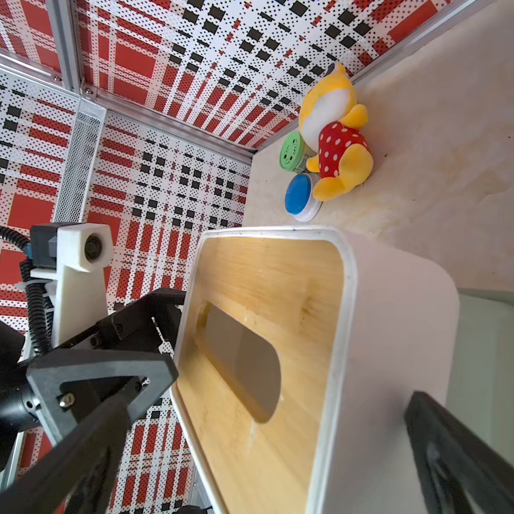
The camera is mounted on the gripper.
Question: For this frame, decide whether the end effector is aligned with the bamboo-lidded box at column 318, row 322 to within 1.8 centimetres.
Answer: Nope.

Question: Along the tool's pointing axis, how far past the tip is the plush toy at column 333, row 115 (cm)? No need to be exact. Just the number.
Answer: 41

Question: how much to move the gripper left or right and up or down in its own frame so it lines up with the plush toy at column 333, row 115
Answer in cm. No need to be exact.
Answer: right by 10, up by 7

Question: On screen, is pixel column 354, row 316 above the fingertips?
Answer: Yep.

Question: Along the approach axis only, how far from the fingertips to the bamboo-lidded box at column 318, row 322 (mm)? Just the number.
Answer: 15

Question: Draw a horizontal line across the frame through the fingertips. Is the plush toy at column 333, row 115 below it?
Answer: Nope.

